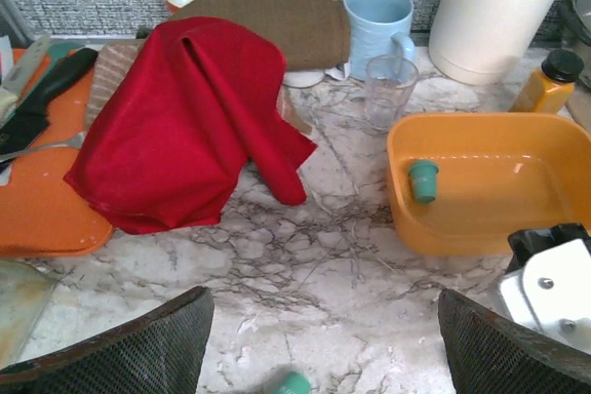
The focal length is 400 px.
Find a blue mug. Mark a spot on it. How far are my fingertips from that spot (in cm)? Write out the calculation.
Where the fingertips would meet: at (311, 296), depth ~ 15.0 cm
Blue mug: at (386, 26), depth ~ 48.3 cm
Forward = object depth - fingertip depth = 48.3 - 15.0 = 33.3 cm
Right of the fingertips ~ 7.7 cm
Down from the fingertips ~ -28.6 cm
Distance = sqrt(forward**2 + right**2 + down**2) = sqrt(33.3**2 + 7.7**2 + (-28.6)**2) = 44.6 cm
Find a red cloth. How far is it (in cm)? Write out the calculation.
Location: (192, 113)
Edge pixels: (159, 26), (204, 224)
Apparent span = sqrt((204 - 159)**2 + (224 - 26)**2) = 203 px
Real span ~ 19.6 cm
Depth = focal length * real span / apparent span = 400 * 19.6 / 203 = 38.6 cm
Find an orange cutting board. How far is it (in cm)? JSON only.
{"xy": [46, 221], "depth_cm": 42.5}
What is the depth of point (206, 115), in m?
0.364
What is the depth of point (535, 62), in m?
0.613
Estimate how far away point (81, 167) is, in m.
0.427
